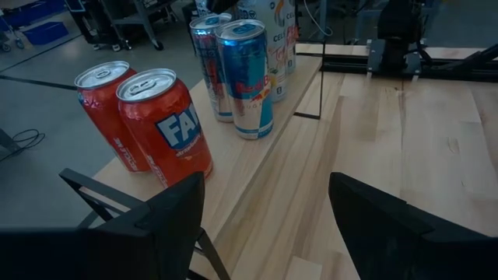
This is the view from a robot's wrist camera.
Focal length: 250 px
Q1. If this photo were rotated 180 degrees, which would then sit nearer the top edge, the silver-topped can at (205, 24) or the red can at (97, 82)?
A1. The red can.

Q2. If pixel rows were numbered from the bottom of the photo upward, which of the red can at (97, 82) or the blue can at (241, 35) would sit on a higher-numbered row?
A2. The blue can.

Q3. If a laser dot intended for the red can at (97, 82) fell on the blue can at (241, 35), would the dot be off to the left or right of where it should be?
A3. Right.

Q4. After swapping the positions of the silver-topped can at (205, 24) and the red can at (97, 82) in an editor, which side of the red can at (97, 82) is the silver-topped can at (205, 24) on, right or left?
A4. Left.

